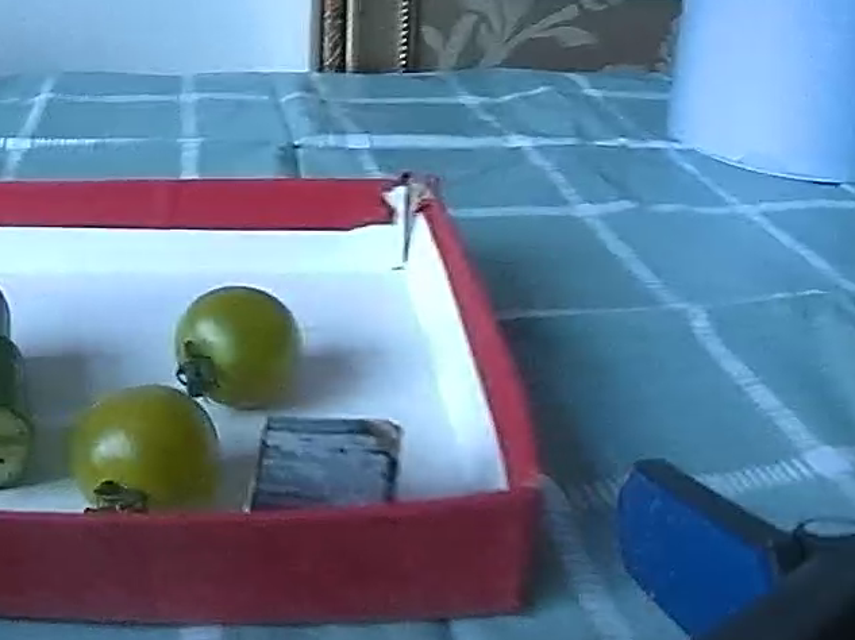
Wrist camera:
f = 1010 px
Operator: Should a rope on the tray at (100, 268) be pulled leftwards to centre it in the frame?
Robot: no
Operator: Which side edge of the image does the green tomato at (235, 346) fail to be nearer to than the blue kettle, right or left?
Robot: right
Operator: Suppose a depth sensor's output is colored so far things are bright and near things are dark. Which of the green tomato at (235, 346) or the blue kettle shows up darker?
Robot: the green tomato
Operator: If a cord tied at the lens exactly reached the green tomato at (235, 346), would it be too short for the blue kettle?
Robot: yes
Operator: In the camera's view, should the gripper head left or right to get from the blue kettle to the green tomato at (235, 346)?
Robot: left
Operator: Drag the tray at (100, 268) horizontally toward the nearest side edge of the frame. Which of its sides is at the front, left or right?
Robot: left
